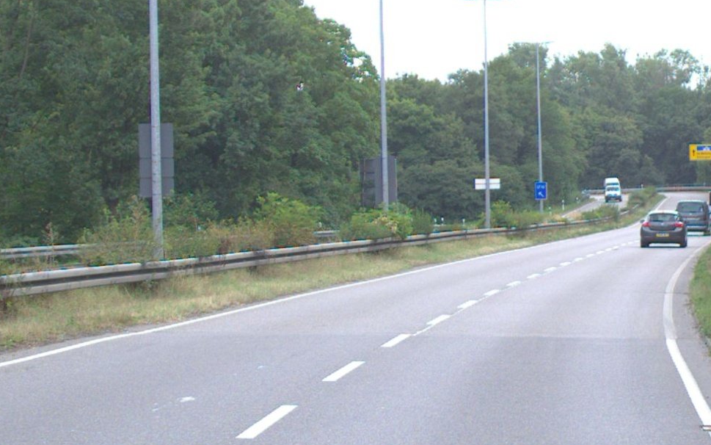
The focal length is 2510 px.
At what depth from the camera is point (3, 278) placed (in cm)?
3237

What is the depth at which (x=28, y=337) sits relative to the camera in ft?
92.8

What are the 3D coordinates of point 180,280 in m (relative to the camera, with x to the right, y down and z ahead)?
(-2.98, 0.97, 42.86)

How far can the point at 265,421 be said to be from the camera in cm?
1893

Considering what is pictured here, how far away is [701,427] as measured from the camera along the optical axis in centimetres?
1915

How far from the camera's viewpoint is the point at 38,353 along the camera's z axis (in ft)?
89.3

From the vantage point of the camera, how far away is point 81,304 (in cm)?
3584

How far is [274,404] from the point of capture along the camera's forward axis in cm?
2064

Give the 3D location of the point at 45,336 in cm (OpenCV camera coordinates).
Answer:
(-348, 128, 2839)

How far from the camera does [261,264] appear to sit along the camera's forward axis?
49.4 metres

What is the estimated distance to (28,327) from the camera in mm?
29269
